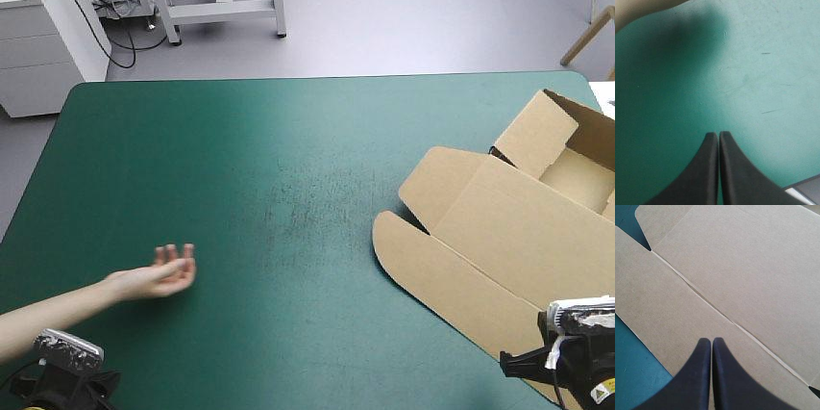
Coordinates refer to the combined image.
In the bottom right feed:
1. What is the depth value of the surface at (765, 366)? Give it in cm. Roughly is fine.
26
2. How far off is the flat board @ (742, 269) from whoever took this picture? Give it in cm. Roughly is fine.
30
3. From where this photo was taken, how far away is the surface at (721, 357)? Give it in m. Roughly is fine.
0.10
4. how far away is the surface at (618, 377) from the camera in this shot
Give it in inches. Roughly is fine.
10
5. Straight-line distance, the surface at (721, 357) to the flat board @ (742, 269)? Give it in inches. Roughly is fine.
9
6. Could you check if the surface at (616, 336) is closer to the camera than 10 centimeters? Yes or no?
No
